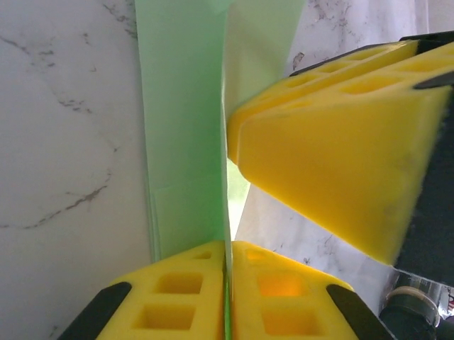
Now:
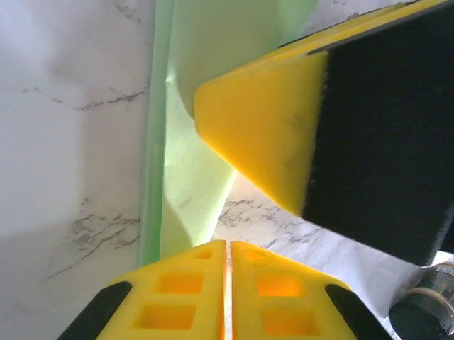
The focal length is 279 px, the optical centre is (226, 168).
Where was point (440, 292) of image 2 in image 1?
[418, 287]
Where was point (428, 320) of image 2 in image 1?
[415, 319]
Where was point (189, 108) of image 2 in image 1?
moved
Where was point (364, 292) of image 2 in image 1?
hidden
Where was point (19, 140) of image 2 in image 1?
out of view
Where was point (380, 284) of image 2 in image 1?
[366, 295]
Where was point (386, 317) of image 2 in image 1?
hidden
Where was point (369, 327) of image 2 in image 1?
on the gripper
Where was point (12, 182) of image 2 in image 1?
out of view
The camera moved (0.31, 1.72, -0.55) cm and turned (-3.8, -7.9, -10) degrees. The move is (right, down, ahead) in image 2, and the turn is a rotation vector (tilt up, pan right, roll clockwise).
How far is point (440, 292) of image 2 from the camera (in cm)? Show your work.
Same point in image 1: (418, 287)
Lens distortion: small
With the camera's turn undone = (418, 287) rotated by (3.8, 7.9, 10) degrees = (448, 314)
Shift in y = 314 - 292 = 22 px
Pixels from centre = 314 - 168 = 146 px
Depth = (focal length * move down - pixels from centre * move ahead) / shift = (279 * 1.72 - 146 * (-0.55)) / 22 = (479.88 - (-80.3)) / 22 = 560.18 / 22 = 25.5 cm
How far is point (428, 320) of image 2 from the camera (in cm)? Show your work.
Same point in image 1: (415, 319)
Lens distortion: small
With the camera's turn undone = (415, 319) rotated by (3.8, 7.9, 10) degrees = (437, 345)
Shift in y = 345 - 320 = 25 px
Pixels from centre = 345 - 168 = 177 px
Depth = (focal length * move down - pixels from centre * move ahead) / shift = (279 * 1.72 - 177 * (-0.55)) / 25 = (479.88 - (-97.35)) / 25 = 577.23 / 25 = 23.1 cm
